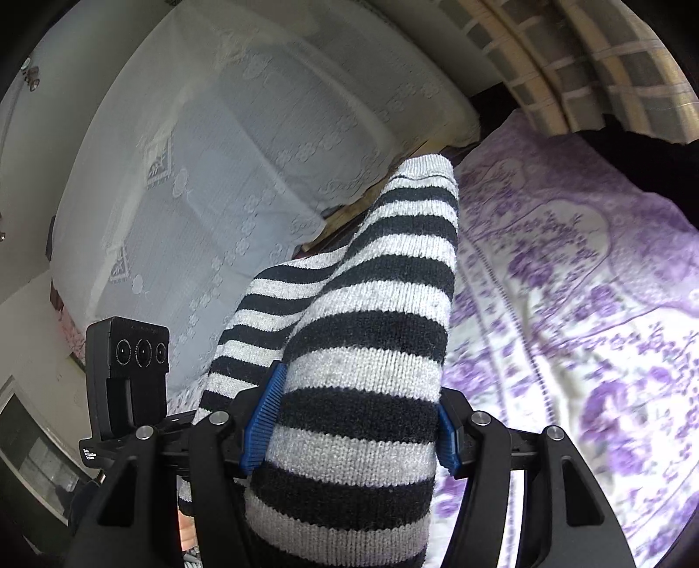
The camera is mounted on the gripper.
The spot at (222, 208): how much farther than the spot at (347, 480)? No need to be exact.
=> Looks like 0.56 m.
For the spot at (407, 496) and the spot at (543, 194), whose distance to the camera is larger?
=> The farther one is the spot at (543, 194).
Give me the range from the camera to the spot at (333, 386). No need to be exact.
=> I'd estimate 0.08 m.
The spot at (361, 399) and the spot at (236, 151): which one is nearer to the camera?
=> Pretty sure it's the spot at (361, 399).
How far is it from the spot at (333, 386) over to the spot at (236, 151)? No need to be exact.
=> approx 0.66 m
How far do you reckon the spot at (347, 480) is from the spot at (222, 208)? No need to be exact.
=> Around 0.72 m.
